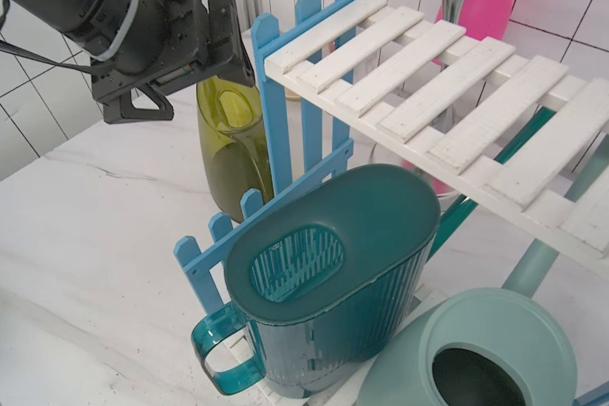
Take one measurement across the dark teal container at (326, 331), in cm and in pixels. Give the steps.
True size ≈ 18.8 cm
Edges: (197, 354), (438, 224)
Size in the image = √((438 − 197)² + (354 − 224)²) = 274 px
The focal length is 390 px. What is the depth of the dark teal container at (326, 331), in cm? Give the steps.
Distance = focal length × true size ÷ size in the image = 390 × 18.8 ÷ 274 = 26.8 cm
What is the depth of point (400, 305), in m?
0.318
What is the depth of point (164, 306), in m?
0.489
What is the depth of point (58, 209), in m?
0.608
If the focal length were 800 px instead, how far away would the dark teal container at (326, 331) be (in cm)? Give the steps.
Distance = focal length × true size ÷ size in the image = 800 × 18.8 ÷ 274 = 54.9 cm
